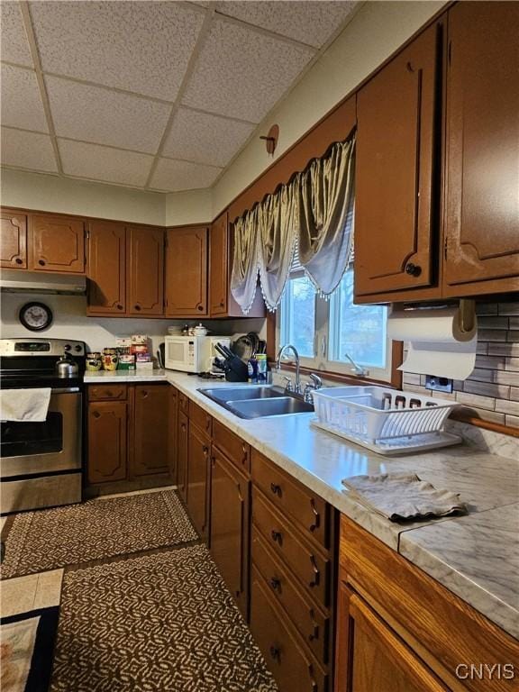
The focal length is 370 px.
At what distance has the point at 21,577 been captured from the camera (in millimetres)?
1880

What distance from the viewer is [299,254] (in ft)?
5.48

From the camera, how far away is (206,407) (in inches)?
74.5

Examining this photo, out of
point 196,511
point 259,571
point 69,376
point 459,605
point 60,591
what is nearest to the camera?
point 459,605

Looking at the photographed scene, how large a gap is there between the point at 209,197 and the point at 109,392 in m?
1.81

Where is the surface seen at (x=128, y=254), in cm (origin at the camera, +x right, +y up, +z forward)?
(-112, 78, 319)

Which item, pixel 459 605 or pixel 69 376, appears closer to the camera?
pixel 459 605

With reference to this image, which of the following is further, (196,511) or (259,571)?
(196,511)

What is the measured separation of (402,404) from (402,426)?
0.94 ft

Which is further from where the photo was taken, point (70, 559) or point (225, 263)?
point (225, 263)

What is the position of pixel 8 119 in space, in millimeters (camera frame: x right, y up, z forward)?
(-1440, 1300, 2141)

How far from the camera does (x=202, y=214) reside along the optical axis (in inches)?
127

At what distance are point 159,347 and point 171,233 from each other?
3.45ft

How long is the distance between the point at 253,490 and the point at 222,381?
1311mm

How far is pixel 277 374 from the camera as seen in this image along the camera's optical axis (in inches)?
98.0

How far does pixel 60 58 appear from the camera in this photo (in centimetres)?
165

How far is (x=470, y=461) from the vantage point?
3.49 feet

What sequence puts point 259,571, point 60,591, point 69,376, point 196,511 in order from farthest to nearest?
point 69,376 > point 196,511 > point 60,591 > point 259,571

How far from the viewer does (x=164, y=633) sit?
5.04 ft

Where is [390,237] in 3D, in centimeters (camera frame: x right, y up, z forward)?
(42, 34, 118)

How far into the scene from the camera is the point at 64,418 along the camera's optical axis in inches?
104

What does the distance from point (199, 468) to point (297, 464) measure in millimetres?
1199

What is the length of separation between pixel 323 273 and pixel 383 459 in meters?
0.80
